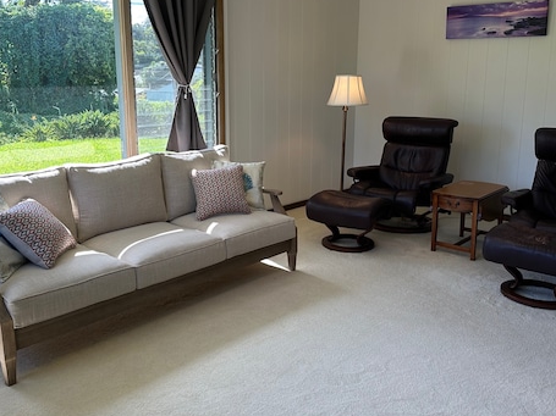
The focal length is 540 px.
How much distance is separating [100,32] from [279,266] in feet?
7.51

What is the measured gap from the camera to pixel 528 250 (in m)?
3.48

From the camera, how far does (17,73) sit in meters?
3.67

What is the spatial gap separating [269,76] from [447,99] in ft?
6.40

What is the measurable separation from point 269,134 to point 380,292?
230 centimetres

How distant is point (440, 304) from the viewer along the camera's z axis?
3.60 meters

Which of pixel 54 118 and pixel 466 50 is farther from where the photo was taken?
pixel 466 50

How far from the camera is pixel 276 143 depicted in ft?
18.3

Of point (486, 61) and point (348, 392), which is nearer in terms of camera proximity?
point (348, 392)

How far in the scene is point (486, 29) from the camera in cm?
534

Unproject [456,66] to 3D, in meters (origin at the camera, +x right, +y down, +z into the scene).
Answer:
(1.86, -1.48, 5.63)

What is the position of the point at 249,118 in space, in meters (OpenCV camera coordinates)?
(-0.28, -0.88, 5.26)

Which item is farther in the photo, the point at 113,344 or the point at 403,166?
the point at 403,166

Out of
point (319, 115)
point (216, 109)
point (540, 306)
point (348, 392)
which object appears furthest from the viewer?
point (319, 115)

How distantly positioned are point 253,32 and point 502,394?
379 cm

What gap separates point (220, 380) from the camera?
8.91 feet

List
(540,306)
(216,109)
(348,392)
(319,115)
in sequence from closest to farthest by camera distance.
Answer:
(348,392), (540,306), (216,109), (319,115)

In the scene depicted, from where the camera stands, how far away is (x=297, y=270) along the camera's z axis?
4183 mm

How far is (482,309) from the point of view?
3.53 m

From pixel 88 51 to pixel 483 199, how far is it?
332 cm

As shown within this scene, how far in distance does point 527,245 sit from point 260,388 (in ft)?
6.48

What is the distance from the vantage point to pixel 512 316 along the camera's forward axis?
3.43 m

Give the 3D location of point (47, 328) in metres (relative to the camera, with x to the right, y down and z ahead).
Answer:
(-1.17, 0.61, 2.74)
